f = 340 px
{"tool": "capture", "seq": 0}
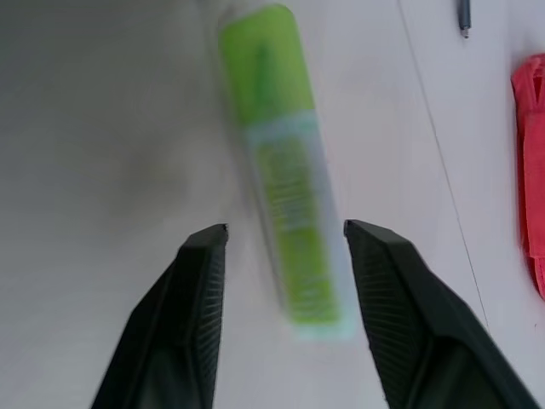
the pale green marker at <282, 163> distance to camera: 5.0 inches
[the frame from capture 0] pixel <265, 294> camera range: 5.1 inches
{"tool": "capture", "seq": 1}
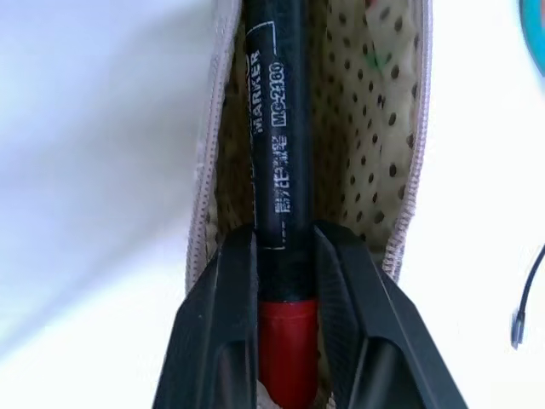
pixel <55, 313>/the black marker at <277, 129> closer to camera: The black marker at <277, 129>
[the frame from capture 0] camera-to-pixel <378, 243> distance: 3.0 inches
